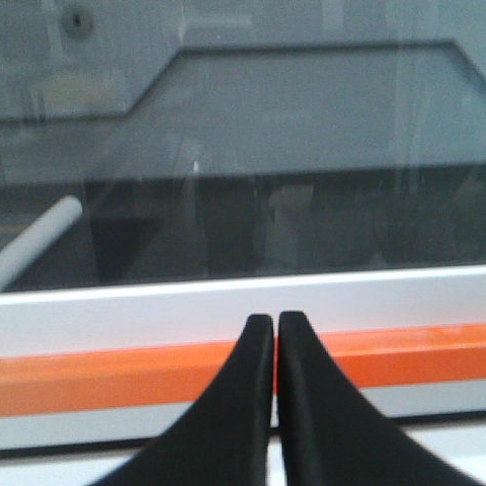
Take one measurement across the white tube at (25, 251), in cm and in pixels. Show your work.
Physical size ≈ 3.4 cm
Opposite edges: (13, 239), (33, 260)
Size in the image = √((33 - 13)² + (260 - 239)²) = 29 px
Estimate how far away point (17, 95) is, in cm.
88.2
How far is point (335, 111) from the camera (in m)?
0.962
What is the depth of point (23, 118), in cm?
90.8
